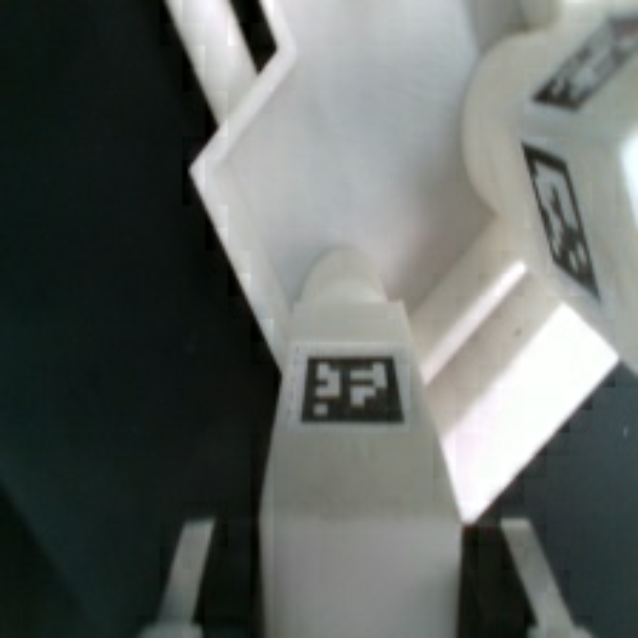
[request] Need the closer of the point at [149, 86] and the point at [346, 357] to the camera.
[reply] The point at [346, 357]
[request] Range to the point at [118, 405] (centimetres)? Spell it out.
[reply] Seventeen centimetres
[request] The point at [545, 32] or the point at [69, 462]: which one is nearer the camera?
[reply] The point at [545, 32]
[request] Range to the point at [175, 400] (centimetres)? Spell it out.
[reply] Seventeen centimetres
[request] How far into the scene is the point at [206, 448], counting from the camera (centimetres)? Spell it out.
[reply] Seventeen centimetres
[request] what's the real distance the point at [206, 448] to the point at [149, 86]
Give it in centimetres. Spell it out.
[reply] Eight centimetres
